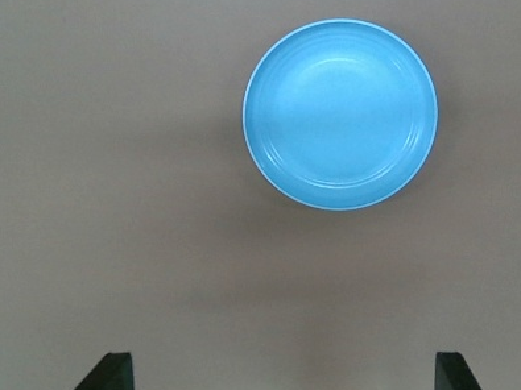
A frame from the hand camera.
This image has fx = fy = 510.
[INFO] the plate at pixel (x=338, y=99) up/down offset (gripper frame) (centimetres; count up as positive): +10.3
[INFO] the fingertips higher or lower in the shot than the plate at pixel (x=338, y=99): lower
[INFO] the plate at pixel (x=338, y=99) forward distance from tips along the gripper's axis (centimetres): 38.0
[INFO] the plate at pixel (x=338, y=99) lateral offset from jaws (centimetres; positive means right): +3.1
